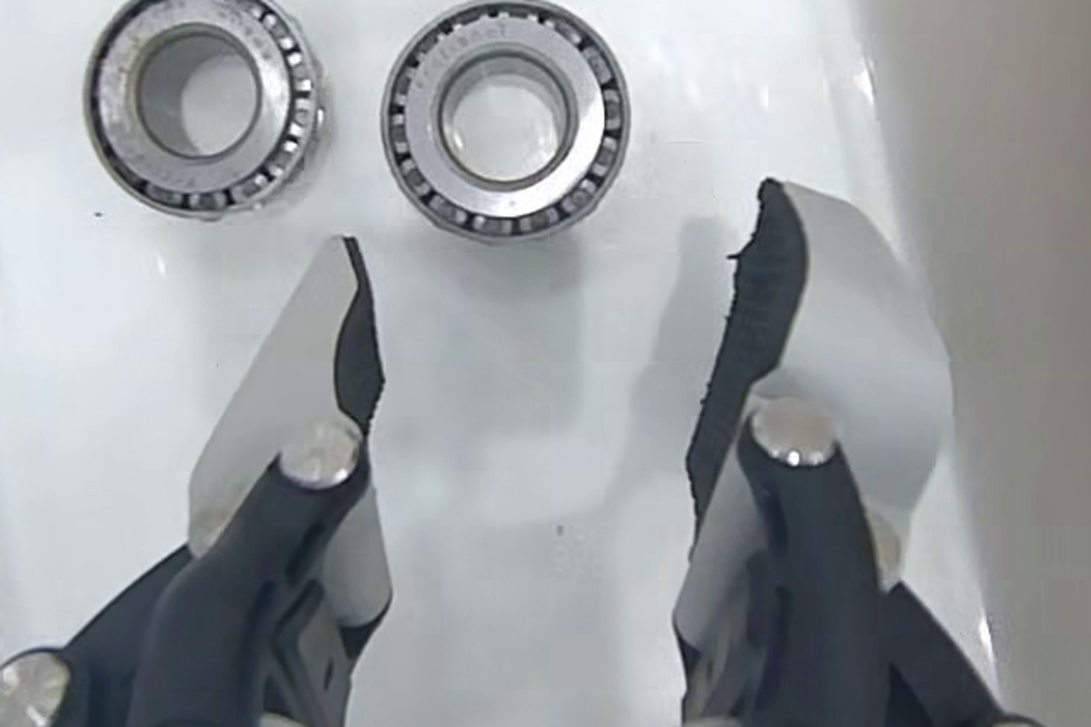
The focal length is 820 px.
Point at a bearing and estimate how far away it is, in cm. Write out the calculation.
Pixel: (477, 52)
Opposite edges: (383, 118), (627, 118)
Size in the image = 627 - 383 = 244 px
Physical size ≈ 3.8 cm
Depth = focal length * physical size / size in the image = 820 * 3.8 / 244 = 12.8 cm
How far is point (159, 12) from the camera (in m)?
0.127
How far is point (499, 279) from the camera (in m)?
0.140
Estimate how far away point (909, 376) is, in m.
0.088
